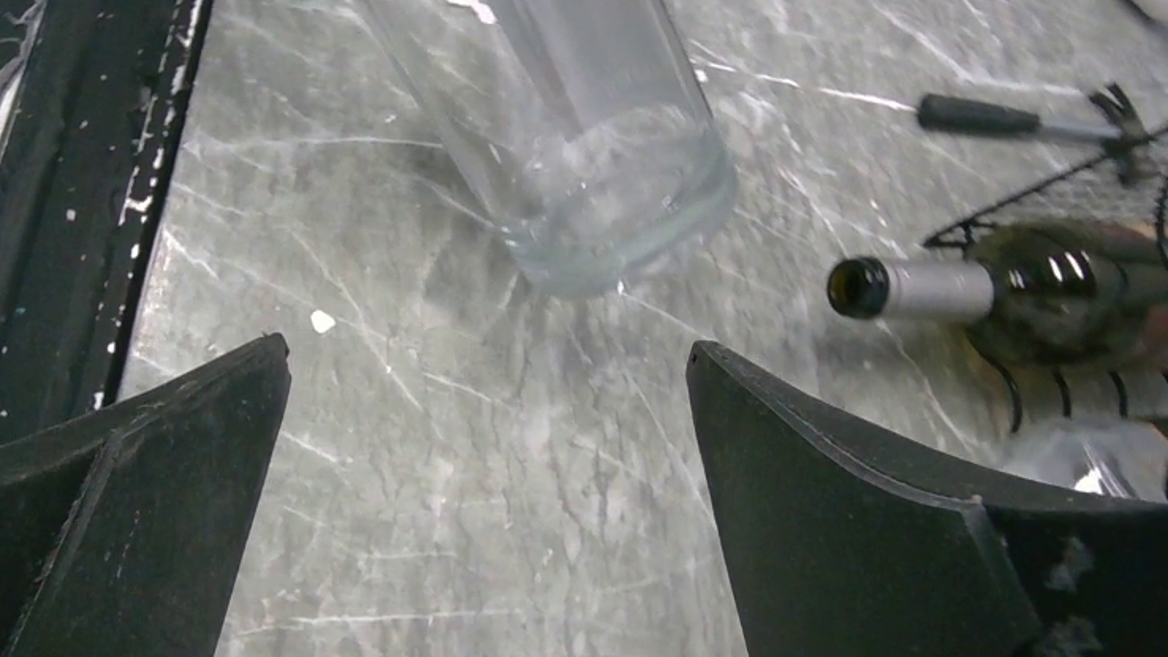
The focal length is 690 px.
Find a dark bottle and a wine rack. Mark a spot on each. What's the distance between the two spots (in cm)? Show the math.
Dark bottle: at (1053, 292), depth ≈ 31.3 cm
Wine rack: at (1110, 189), depth ≈ 43.5 cm
Gap in the image plane ≈ 14.8 cm
Depth gap = 43.5 - 31.3 = 12.2 cm
Total distance = sqrt(gap in the image plane^2 + depth gap^2) = sqrt(14.8^2 + 12.2^2) = 19.2 cm
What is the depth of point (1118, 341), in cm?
31.0
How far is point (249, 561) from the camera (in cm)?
26.2
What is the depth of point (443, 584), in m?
0.276
